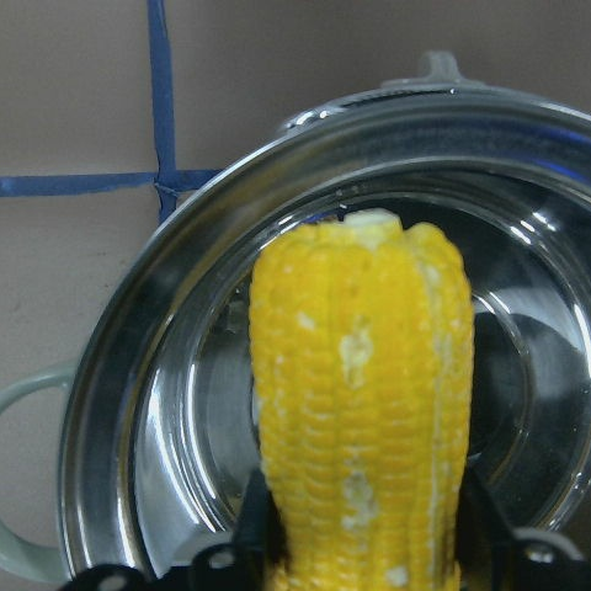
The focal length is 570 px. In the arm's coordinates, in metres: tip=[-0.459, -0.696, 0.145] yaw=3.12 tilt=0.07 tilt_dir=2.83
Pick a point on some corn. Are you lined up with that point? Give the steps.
Corn: pixel (363, 408)
Where the gripper would land: (361, 501)
Gap right in the image ≈ -0.004 m
Gap up in the image ≈ 0.037 m
Image right, in the arm's axes = (cos(yaw), sin(yaw)) = (cos(3.12), sin(3.12)) = (-1.000, 0.022)
Image up, in the arm's axes = (-sin(yaw), cos(yaw)) = (-0.022, -1.000)
Move = gap right * image right + gap up * image up = -0.004 * (-1.000, 0.022) + 0.037 * (-0.022, -1.000) = (0.003, -0.037) m
New position = tip + move = (-0.459, -0.696) + (0.003, -0.037) = (-0.456, -0.733) m
Length of the move = sqrt(0.003^2 + (-0.037)^2) = 0.037 m
Lined up (within 0.02 m)? 0.037 >= 0.02, so no
